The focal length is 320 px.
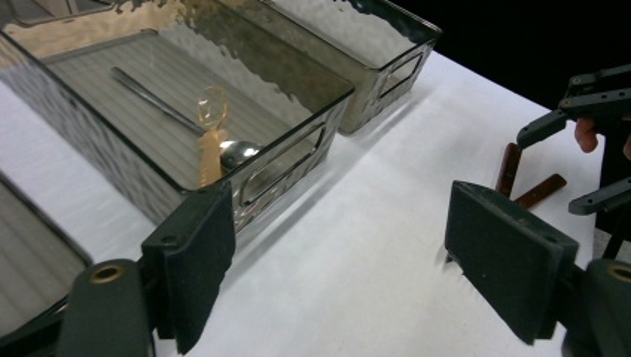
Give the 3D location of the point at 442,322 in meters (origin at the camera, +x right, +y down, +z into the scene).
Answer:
(0.088, 0.099, 0.221)

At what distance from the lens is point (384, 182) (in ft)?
0.967

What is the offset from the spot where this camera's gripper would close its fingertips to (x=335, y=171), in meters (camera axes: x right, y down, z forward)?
(0.008, -0.014, 0.175)

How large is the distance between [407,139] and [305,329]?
22.3 centimetres

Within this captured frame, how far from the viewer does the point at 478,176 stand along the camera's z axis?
0.330 metres

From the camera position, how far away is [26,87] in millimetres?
230

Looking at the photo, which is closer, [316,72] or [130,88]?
[316,72]

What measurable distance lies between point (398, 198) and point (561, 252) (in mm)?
221

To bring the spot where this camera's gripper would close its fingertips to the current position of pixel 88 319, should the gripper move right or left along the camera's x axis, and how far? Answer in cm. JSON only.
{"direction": "left", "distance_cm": 4.6}

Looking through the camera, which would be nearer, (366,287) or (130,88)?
(366,287)

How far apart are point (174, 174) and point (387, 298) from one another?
181mm

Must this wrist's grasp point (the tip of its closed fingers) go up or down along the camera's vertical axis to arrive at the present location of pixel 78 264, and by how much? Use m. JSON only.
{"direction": "down", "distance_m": 0.026}

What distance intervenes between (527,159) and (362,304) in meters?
0.280

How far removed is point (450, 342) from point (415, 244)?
2.85 inches

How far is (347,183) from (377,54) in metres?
0.217

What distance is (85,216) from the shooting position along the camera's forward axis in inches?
8.32

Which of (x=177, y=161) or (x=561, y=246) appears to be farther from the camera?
(x=177, y=161)

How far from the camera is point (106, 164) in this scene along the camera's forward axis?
0.685 feet

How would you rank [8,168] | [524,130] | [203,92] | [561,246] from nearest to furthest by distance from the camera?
1. [561,246]
2. [8,168]
3. [524,130]
4. [203,92]

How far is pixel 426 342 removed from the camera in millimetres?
210

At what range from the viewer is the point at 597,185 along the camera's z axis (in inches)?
14.40

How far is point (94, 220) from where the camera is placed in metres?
0.211

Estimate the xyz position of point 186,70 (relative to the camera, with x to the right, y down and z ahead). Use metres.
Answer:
(-0.132, -0.111, 0.330)

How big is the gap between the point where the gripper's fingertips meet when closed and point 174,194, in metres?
0.092

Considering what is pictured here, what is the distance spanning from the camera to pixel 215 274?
3.38 inches

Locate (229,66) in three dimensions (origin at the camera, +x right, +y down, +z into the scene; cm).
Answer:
(-8.4, -11.1, 31.8)

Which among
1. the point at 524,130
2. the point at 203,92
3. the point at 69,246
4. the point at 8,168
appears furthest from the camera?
the point at 203,92
